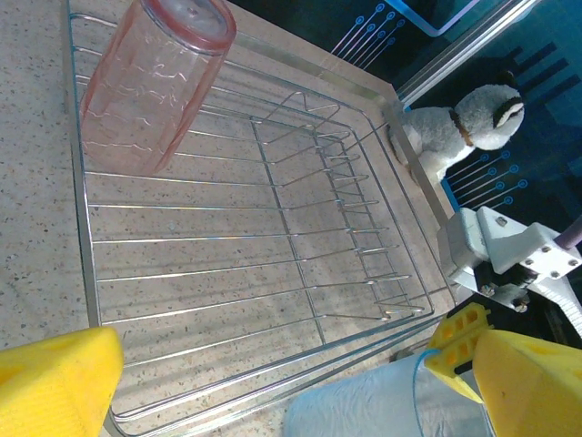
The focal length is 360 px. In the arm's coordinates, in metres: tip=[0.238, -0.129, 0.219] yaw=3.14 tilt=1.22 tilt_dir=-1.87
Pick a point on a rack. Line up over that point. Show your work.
Rack: pixel (251, 270)
Going straight down, the gripper lands at: (94, 423)
Offset right in the picture ≈ 0.105 m
Offset up in the picture ≈ 0.145 m
Picture right, in the arm's axes = (cos(yaw), sin(yaw)) = (cos(3.14), sin(3.14)) = (-1.000, 0.002)
Picture up, in the arm's axes = (-sin(yaw), cos(yaw)) = (-0.002, -1.000)
Move = offset right × picture right + offset up × picture up = 0.105 × (-1.000, 0.002) + 0.145 × (-0.002, -1.000) = (-0.105, -0.145) m
New position = tip + move = (0.238, -0.129) + (-0.105, -0.145) = (0.133, -0.274) m
Length of the move = √((-0.105)² + (-0.145)²) = 0.179 m
Lined up to begin with (within 0.02 m)? 0.179 ≥ 0.02, so no
